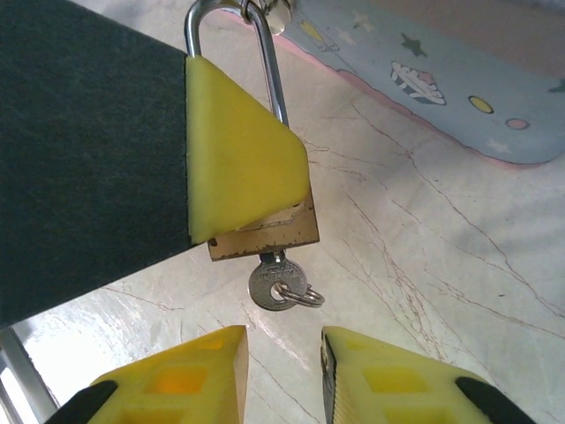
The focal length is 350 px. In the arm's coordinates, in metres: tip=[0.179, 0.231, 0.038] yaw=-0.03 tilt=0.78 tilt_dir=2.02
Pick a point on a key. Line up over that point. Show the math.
Key: at (274, 281)
Spot straight below the gripper: (320, 331)
Offset right in the picture ≈ -0.001 m
Offset up in the picture ≈ 0.016 m
Picture right, in the arm's axes = (cos(yaw), sin(yaw)) = (cos(-0.03), sin(-0.03)) = (1.000, -0.030)
Picture up, in the arm's axes = (-sin(yaw), cos(yaw)) = (0.030, 1.000)
Move = offset right * picture right + offset up * picture up = -0.001 * (1.000, -0.030) + 0.016 * (0.030, 1.000) = (-0.001, 0.016) m
New position = tip + move = (0.179, 0.231) + (-0.001, 0.016) = (0.178, 0.247) m
Length of the move = sqrt((-0.001)^2 + 0.016^2) = 0.016 m
Lined up before the move (within 0.02 m)? 0.016 < 0.02, so yes
